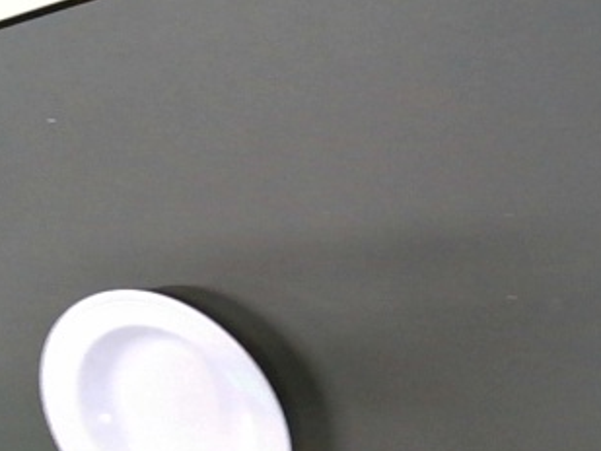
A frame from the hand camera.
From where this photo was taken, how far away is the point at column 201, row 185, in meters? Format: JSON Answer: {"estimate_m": 0.53}
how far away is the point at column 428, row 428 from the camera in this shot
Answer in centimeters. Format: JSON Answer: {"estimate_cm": 51}
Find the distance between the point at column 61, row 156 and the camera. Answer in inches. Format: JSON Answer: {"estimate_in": 23}
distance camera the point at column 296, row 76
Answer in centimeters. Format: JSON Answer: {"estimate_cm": 48}
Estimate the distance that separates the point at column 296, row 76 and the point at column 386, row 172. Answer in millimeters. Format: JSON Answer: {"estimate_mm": 82}
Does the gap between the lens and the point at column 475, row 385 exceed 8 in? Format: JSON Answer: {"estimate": true}
